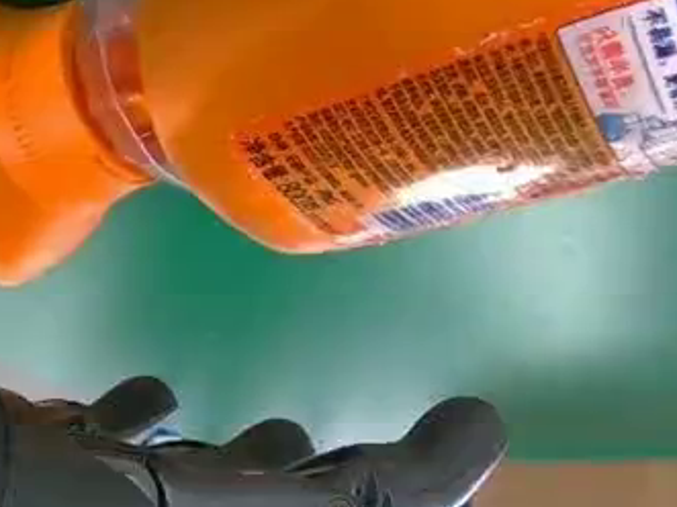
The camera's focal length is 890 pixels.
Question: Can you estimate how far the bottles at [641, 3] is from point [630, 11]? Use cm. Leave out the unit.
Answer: 0.2

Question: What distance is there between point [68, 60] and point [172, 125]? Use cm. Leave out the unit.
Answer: 4.7

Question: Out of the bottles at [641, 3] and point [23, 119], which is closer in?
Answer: bottles at [641, 3]

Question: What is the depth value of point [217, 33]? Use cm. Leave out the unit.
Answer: 16.3

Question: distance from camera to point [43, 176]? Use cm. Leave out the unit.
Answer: 22.3

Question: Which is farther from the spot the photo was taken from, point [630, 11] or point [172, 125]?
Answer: point [172, 125]

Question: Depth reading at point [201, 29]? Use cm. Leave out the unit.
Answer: 16.5

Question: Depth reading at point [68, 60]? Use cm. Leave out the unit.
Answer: 20.3

